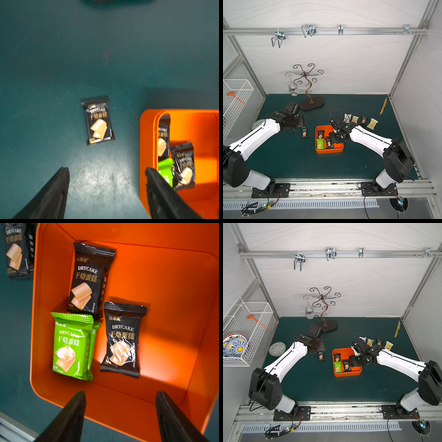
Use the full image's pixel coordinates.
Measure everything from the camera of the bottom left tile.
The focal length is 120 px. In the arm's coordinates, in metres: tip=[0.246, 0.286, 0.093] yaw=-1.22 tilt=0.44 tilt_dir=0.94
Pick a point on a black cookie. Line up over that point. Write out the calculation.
Black cookie: at (122, 339)
Spot straight below the gripper: (129, 367)
Gap right in the image ≈ -0.009 m
Gap up in the image ≈ 0.035 m
Image right, in the arm's axes = (cos(yaw), sin(yaw)) = (cos(-1.22), sin(-1.22)) = (0.344, -0.939)
Image up, in the arm's axes = (-sin(yaw), cos(yaw)) = (0.939, 0.344)
Move = gap right × image right + gap up × image up = -0.009 × (0.344, -0.939) + 0.035 × (0.939, 0.344) = (0.030, 0.020) m
Target = tip + move = (0.246, 0.286) + (0.030, 0.020) = (0.276, 0.306) m
Distance to move = √(0.030² + 0.020²) = 0.036 m
Lined up before the move (within 0.02 m)? 0.036 ≥ 0.02, so no
